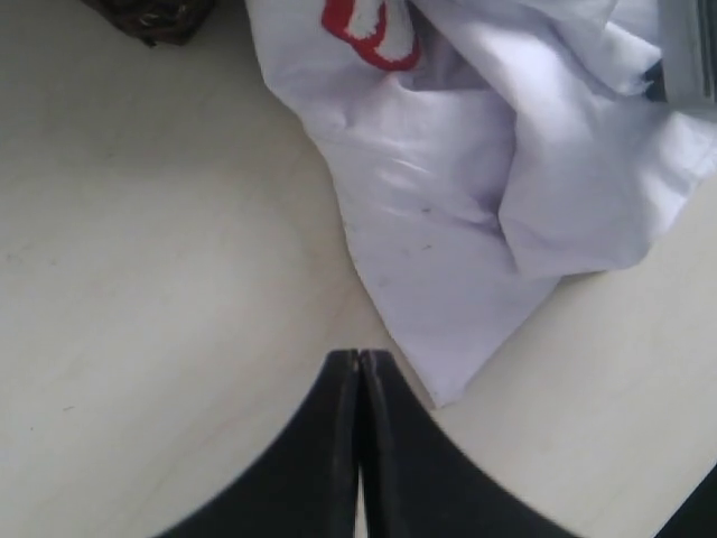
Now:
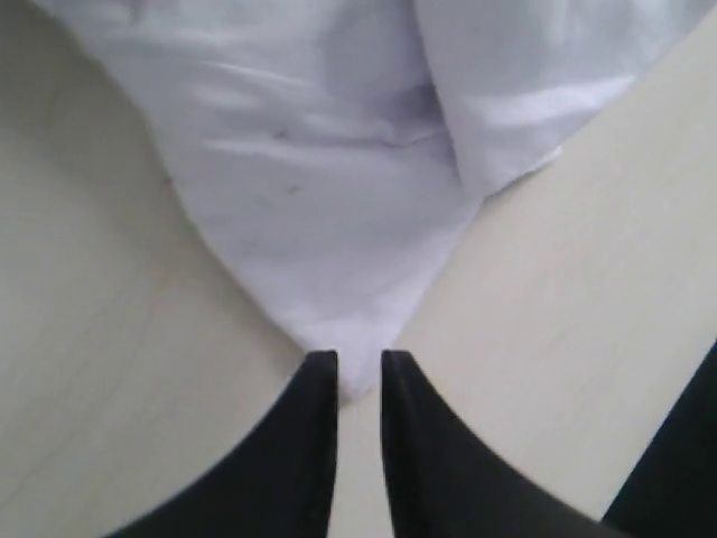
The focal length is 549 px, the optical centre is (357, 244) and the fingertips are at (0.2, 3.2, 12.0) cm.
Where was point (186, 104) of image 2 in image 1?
[370, 180]
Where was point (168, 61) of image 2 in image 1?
[366, 153]
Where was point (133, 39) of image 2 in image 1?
[346, 136]
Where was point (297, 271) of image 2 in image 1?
[414, 306]
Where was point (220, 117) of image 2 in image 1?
[392, 193]
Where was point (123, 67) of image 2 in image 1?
[332, 150]
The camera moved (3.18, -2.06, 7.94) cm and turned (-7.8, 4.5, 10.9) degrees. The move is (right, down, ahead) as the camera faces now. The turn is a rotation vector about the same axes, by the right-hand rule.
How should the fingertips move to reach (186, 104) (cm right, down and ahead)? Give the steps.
Same point in image 1: (370, 180)
Lens distortion: small
With the camera's turn undone = (370, 180) rotated by (7.8, -4.5, -10.9) degrees = (307, 106)
Shift in x = 307 - 186 = 121 px
Pixels from centre = 307 - 357 = -50 px
Depth = (focal length * move right - pixels from centre * move ahead) / shift = (549 * 3.18 - (-50) * 7.94) / 121 = (1745.82 - (-397)) / 121 = 2142.82 / 121 = 17.7 cm
Right of the camera = (x - centre x) * depth / focal length = (186 - 357) * 17.7 / 549 = -5.5 cm
Down from the camera = (y - centre y) * depth / focal length = (104 - 244) * 17.7 / 549 = -4.5 cm
From the fingertips = (right, down, depth) - fingertips = (-5.5, -4.5, 17.7) - (0.2, 3.2, 12.0) = (-5.7, -7.7, 5.7) cm
Would the fingertips close on that exact spot? no
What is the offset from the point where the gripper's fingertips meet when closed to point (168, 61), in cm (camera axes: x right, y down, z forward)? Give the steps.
Same point in image 1: (366, 153)
Lens distortion: small
With the camera's turn undone = (366, 153) rotated by (7.8, -4.5, -10.9) degrees = (297, 78)
Shift in x = 297 - 168 = 129 px
Pixels from centre = 297 - 357 = -60 px
Depth = (focal length * move right - pixels from centre * move ahead) / shift = (549 * 3.18 - (-60) * 7.94) / 129 = (1745.82 - (-476.4)) / 129 = 2222.22 / 129 = 17.2 cm
Right of the camera = (x - centre x) * depth / focal length = (168 - 357) * 17.2 / 549 = -5.9 cm
Down from the camera = (y - centre y) * depth / focal length = (61 - 244) * 17.2 / 549 = -5.7 cm
From the fingertips = (right, down, depth) - fingertips = (-5.9, -5.7, 17.2) - (0.2, 3.2, 12.0) = (-6.1, -8.9, 5.2) cm
Would the fingertips close on that exact spot? no
